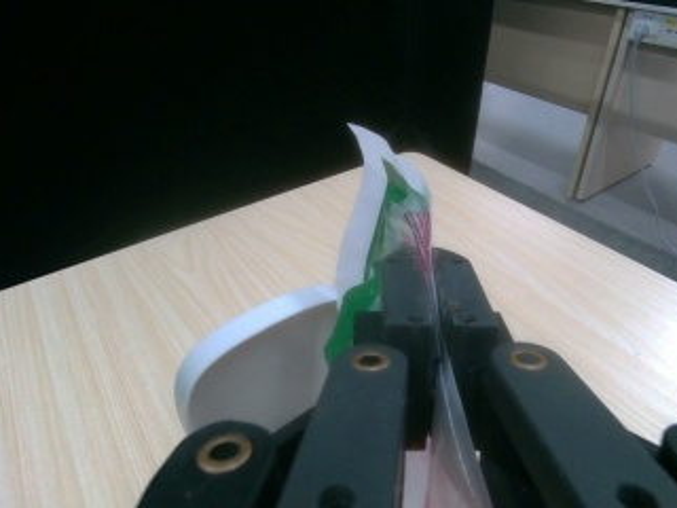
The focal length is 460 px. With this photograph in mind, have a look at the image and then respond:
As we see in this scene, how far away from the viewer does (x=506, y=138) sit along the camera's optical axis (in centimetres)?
231.9

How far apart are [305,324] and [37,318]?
1.201 feet

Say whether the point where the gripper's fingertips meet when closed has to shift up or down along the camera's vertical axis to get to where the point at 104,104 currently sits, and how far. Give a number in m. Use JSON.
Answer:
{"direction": "up", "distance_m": 0.259}

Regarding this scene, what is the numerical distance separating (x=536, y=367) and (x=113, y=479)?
0.315 m

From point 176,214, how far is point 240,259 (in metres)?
0.558

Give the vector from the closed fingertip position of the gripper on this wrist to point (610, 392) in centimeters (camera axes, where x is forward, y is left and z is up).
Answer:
(21.2, -18.3, -9.6)

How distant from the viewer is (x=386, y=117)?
1.262 m

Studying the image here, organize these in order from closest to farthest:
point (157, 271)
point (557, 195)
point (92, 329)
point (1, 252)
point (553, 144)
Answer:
1. point (92, 329)
2. point (157, 271)
3. point (1, 252)
4. point (557, 195)
5. point (553, 144)

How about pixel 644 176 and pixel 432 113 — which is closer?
pixel 432 113

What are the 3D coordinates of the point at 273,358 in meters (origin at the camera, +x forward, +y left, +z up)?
(0.158, 0.021, -0.035)

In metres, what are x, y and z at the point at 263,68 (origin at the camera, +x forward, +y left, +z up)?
(0.969, 0.153, 0.384)

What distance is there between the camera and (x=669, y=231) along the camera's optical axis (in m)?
1.618

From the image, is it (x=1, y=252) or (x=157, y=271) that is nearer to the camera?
(x=157, y=271)

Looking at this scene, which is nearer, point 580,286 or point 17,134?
point 580,286

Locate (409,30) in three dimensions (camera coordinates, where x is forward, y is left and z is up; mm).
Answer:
(1224, -193, 602)

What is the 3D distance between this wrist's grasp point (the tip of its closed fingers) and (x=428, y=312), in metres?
0.028

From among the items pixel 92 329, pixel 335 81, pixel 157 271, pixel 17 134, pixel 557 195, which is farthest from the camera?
pixel 557 195

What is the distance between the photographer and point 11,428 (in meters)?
0.336

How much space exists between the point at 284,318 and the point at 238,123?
899 mm

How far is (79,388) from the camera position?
1.178ft

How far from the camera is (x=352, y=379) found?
0.066 metres

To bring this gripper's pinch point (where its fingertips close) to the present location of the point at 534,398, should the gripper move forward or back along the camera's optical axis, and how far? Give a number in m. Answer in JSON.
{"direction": "back", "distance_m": 0.053}

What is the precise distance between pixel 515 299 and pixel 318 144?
2.702ft

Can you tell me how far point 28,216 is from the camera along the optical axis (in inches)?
32.29

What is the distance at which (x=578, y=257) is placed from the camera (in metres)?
0.452

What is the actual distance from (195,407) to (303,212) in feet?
1.325

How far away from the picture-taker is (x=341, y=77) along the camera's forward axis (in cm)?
111.2
